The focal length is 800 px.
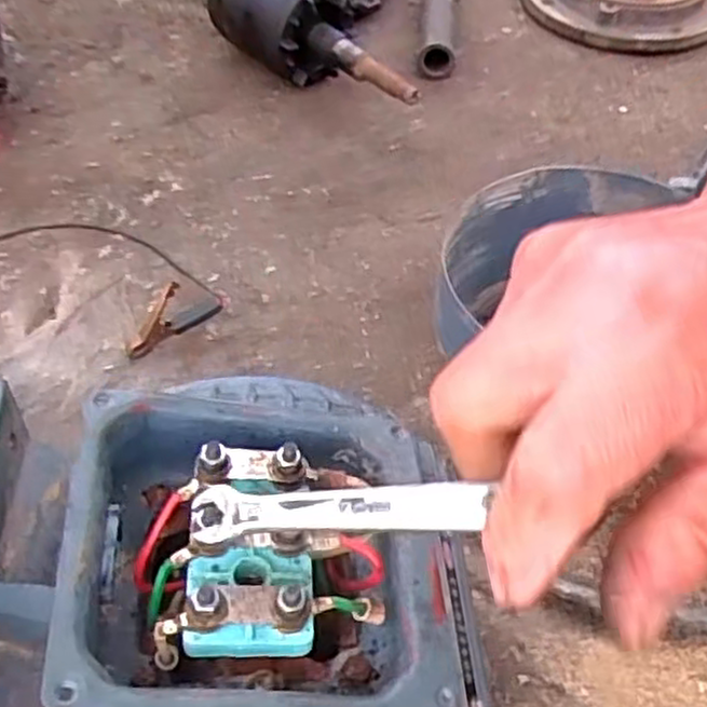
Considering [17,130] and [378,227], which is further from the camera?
[17,130]

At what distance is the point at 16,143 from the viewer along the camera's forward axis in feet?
2.733

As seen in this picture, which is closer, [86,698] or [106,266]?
[86,698]

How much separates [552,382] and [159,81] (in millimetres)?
829

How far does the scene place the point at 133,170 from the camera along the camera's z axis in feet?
2.617

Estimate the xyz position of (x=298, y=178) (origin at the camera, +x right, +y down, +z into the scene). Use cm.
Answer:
(-5.4, -17.0, 79.1)

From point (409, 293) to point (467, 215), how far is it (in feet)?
0.303

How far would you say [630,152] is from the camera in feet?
2.665

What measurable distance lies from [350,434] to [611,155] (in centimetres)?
60.7

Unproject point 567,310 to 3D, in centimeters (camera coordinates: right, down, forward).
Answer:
(5.0, -1.0, 19.0)

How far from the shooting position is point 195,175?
2.601ft

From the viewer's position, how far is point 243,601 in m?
0.237

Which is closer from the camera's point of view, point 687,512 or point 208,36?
point 687,512

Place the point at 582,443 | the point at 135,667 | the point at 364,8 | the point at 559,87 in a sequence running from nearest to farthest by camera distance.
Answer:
1. the point at 582,443
2. the point at 135,667
3. the point at 559,87
4. the point at 364,8

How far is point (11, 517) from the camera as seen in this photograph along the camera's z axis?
1.040ft

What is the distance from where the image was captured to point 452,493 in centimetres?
21.0

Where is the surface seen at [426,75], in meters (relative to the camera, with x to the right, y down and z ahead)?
(0.082, -0.312, 0.925)

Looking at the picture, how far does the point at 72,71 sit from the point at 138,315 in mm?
416

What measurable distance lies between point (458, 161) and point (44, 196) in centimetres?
40.5

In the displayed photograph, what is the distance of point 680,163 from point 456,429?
70.5 centimetres

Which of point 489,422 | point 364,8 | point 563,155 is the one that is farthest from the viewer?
point 364,8

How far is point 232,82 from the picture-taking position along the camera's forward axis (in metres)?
0.904

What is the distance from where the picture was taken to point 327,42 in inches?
34.59
